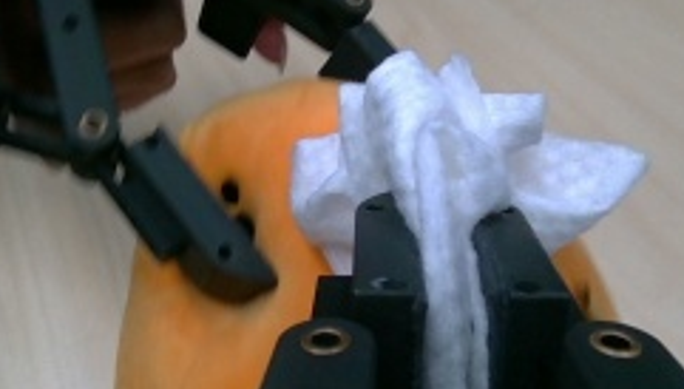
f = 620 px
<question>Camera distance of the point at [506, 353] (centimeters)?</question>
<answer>Somewhere near 7.3 centimeters.</answer>
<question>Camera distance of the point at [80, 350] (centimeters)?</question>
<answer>Somewhere near 21.8 centimeters.</answer>
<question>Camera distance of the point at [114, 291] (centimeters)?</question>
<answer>Somewhere near 23.5 centimeters.</answer>
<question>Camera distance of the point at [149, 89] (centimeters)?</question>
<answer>Somewhere near 20.3 centimeters.</answer>
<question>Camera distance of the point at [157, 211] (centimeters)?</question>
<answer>Somewhere near 12.1 centimeters.</answer>
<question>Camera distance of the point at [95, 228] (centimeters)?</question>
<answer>Somewhere near 25.6 centimeters.</answer>
